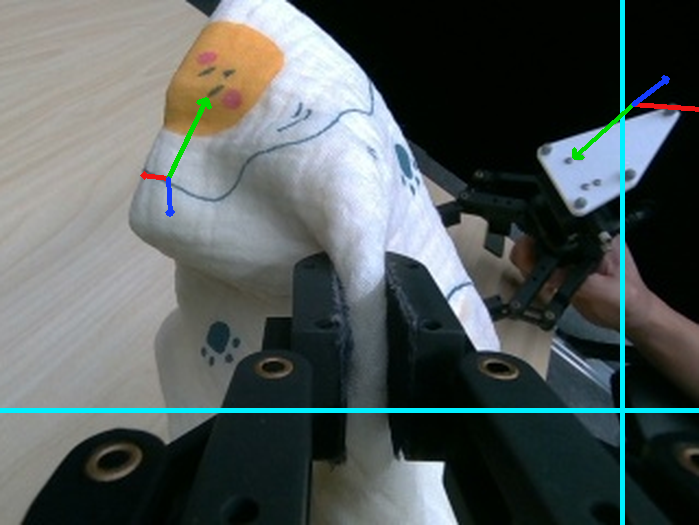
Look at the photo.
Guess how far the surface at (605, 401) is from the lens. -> 1340 mm.
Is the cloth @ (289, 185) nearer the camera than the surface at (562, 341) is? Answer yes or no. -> Yes.
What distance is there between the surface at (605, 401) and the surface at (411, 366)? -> 1480 mm.
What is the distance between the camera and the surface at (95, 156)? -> 326 mm.
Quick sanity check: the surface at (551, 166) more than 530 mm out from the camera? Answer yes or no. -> No.
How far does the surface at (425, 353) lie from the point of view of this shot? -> 79 mm.
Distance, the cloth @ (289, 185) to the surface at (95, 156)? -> 284 mm.
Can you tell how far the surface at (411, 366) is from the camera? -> 80 mm.
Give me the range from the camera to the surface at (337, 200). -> 98 mm.
